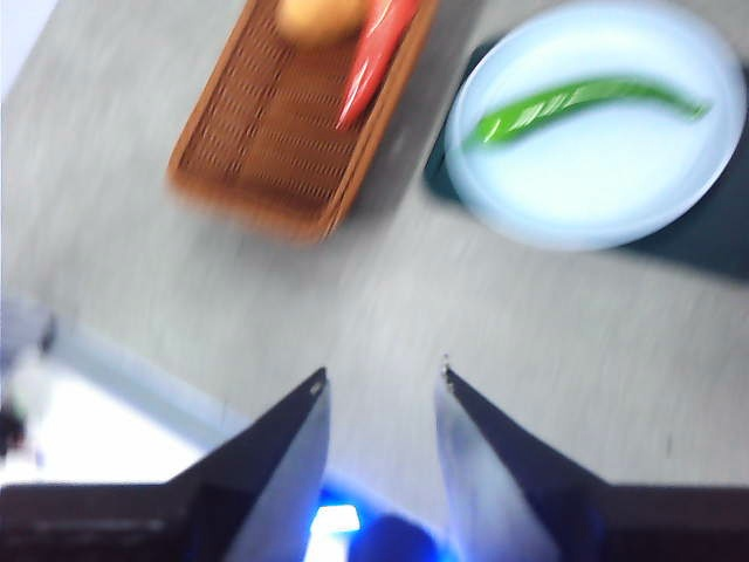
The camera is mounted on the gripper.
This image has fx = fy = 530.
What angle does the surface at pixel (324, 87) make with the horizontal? 2°
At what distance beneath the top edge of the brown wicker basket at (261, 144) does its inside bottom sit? 52 millimeters
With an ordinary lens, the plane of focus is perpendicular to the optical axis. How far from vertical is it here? 63°
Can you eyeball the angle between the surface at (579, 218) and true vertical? 86°
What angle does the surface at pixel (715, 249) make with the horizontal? 2°
